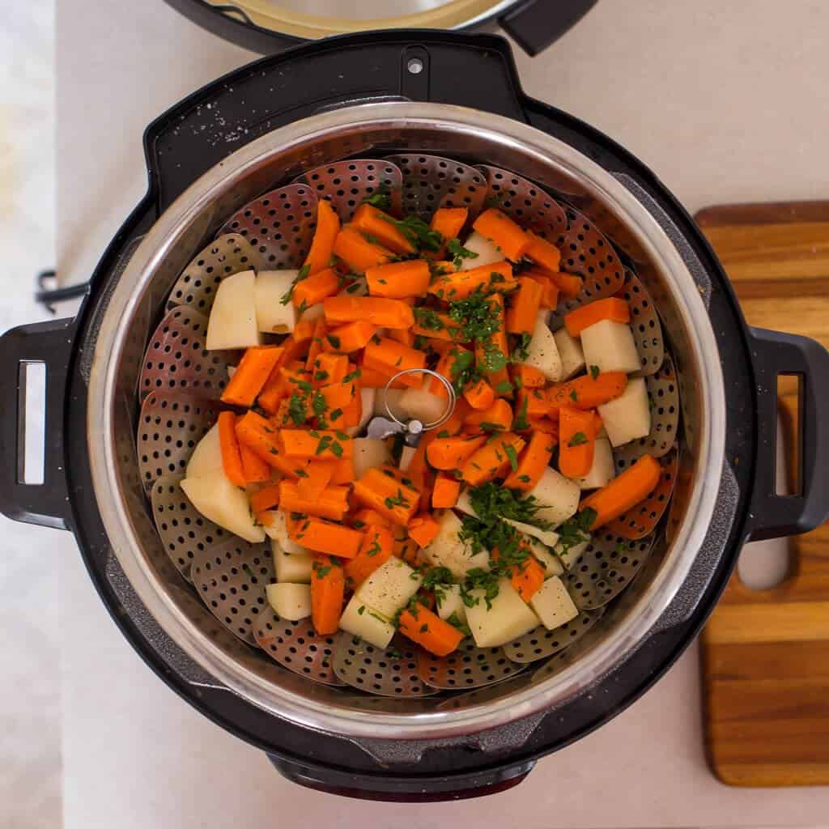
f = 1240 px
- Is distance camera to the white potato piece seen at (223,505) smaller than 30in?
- Yes
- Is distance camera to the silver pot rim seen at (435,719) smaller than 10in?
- No
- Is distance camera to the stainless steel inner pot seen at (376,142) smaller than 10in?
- No
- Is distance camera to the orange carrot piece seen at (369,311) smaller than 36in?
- Yes
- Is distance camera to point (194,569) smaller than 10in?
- No
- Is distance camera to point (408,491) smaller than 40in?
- Yes
